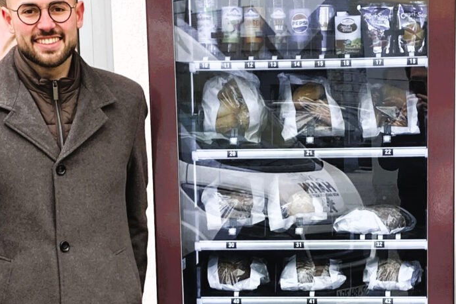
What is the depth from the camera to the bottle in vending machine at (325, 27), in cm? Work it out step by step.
Edge pixels: (324, 4), (326, 57)
Physical span across the line of sight: about 17.4 cm
Apparent span = sqrt((326 - 324)^2 + (57 - 4)^2) = 53 px
Focal length: about 1080 px
Depth = focal length * physical span / apparent span = 1080 * 17.4 / 53 = 354.6 cm
